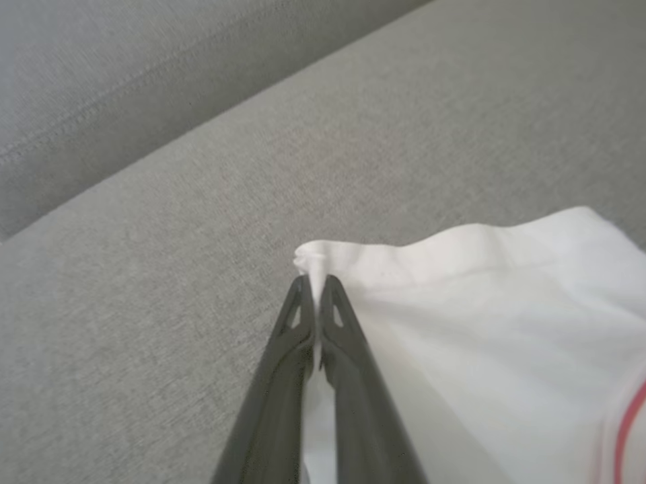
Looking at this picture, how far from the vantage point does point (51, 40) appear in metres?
0.271

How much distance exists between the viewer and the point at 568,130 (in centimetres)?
15.8

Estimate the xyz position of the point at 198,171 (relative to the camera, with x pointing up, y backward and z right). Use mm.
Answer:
(38, -178, -67)

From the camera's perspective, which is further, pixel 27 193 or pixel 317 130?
pixel 27 193

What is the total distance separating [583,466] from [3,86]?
0.429m

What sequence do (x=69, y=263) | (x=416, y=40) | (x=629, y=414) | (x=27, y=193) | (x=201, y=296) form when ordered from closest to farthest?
(x=629, y=414), (x=201, y=296), (x=69, y=263), (x=416, y=40), (x=27, y=193)

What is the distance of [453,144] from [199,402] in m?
0.158

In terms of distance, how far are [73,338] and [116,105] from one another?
0.220m

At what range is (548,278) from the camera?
0.117 m

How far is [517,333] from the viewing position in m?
0.110

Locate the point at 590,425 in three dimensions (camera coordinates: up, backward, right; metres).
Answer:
(-0.056, -0.096, 0.082)

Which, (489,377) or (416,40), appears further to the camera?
(416,40)

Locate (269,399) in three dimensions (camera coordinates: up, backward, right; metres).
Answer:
(-0.030, -0.061, -0.010)

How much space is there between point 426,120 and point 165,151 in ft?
0.487

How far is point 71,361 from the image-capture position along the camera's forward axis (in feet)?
0.426

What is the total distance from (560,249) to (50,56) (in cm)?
38.3

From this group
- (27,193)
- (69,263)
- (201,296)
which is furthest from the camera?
(27,193)

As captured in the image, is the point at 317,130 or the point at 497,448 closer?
the point at 497,448

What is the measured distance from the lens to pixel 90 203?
0.603 ft

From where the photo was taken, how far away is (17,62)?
265 millimetres

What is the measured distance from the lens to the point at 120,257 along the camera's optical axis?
154 mm

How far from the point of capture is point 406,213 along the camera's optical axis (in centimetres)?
14.5

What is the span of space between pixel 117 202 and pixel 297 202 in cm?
10.3
